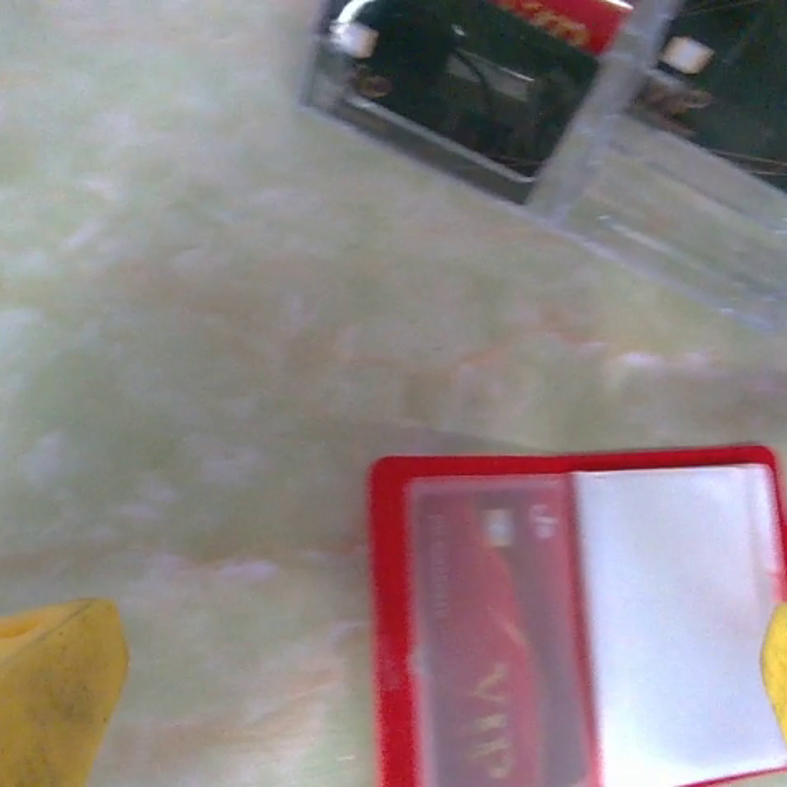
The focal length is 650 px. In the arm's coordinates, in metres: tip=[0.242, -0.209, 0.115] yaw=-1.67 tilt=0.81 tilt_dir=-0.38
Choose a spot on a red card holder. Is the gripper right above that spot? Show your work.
Red card holder: pixel (502, 696)
Where the gripper would land: (344, 579)
Offset right in the image ~ 0.050 m
Offset up in the image ~ -0.033 m
Image right, in the arm's axes = (cos(yaw), sin(yaw)) = (cos(-1.67), sin(-1.67)) = (-0.099, -0.995)
Image up, in the arm's axes = (-sin(yaw), cos(yaw)) = (0.995, -0.099)
Move = offset right * image right + offset up * image up = 0.050 * (-0.099, -0.995) + (-0.033) * (0.995, -0.099) = (-0.038, -0.046) m
Goal = tip + move = (0.242, -0.209) + (-0.038, -0.046) = (0.204, -0.255) m
Length of the move = sqrt((-0.038)**2 + (-0.046)**2) = 0.060 m
Lined up (within 0.02 m)? 0.060 >= 0.02, so no
